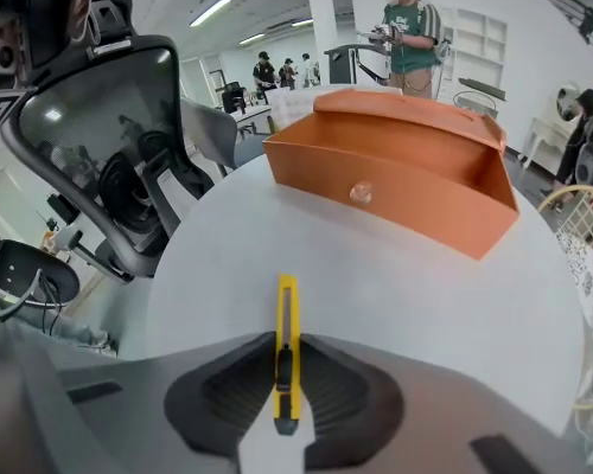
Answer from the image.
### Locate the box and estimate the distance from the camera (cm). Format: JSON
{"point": [395, 178], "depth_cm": 12.7}

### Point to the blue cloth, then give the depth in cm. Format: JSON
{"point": null, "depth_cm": null}

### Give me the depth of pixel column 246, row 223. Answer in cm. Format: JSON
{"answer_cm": 18.7}

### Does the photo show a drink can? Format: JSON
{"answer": false}

